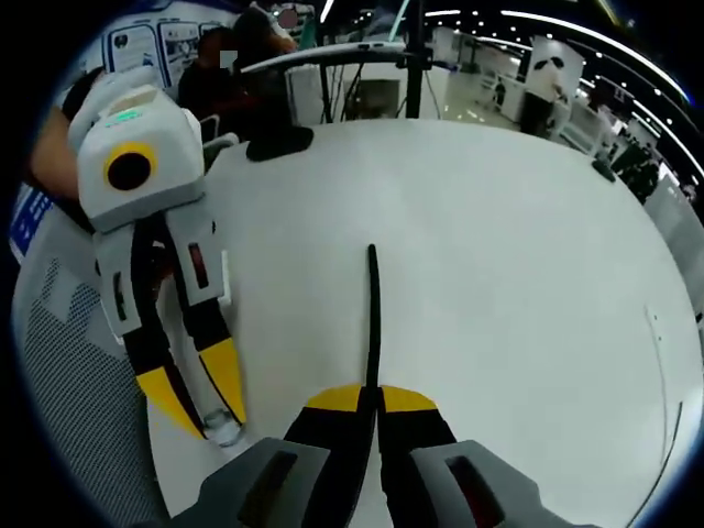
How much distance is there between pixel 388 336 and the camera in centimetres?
14.4

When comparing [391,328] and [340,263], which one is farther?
[340,263]

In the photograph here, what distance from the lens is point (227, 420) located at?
0.298ft

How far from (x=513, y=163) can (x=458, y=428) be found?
36.3cm

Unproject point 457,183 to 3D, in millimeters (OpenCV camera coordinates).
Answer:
(108, -103, 237)

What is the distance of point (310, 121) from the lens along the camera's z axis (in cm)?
132.2

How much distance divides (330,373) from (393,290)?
0.231ft

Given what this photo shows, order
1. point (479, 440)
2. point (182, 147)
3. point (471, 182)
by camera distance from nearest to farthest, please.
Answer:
point (182, 147), point (479, 440), point (471, 182)

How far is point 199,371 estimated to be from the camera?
12.5 cm

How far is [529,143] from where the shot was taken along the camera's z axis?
34.9 centimetres

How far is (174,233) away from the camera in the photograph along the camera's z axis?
9.5cm

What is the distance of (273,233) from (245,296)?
0.209 feet

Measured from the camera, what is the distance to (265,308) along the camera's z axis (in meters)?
0.15

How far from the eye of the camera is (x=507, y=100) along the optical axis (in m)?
2.26

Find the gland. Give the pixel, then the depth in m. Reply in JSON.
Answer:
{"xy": [224, 427], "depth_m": 0.086}

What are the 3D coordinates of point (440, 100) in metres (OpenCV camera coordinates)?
(0.599, -1.321, 1.349)

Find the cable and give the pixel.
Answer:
(373, 298)

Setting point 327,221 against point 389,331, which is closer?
point 389,331

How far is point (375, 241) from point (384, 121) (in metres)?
0.29
